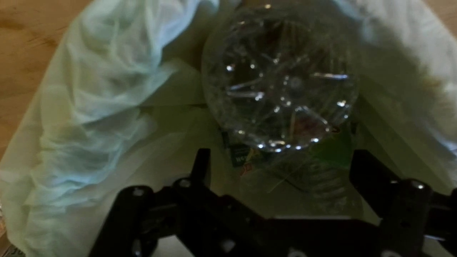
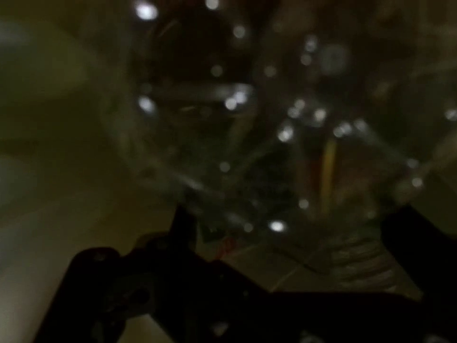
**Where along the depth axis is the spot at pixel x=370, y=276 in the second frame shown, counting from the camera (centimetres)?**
About 19.6 cm

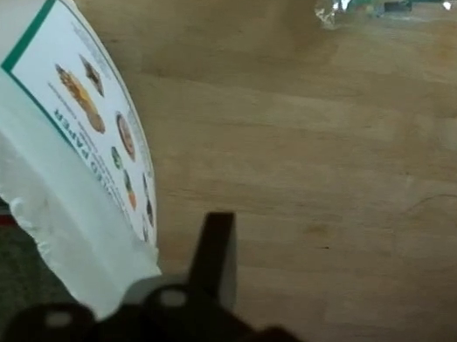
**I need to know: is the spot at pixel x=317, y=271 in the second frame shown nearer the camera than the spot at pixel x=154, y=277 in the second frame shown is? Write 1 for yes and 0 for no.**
0

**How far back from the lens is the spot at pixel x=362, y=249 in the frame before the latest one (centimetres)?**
About 19.9 cm

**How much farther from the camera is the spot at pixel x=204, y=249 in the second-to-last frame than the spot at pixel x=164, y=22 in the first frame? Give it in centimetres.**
11.2 cm

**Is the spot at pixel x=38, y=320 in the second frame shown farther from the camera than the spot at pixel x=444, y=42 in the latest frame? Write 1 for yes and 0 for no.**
0

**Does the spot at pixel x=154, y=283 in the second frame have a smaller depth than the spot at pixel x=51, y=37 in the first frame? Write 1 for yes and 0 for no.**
1

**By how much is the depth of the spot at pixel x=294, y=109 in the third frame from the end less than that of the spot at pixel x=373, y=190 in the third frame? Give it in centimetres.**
34.7 cm

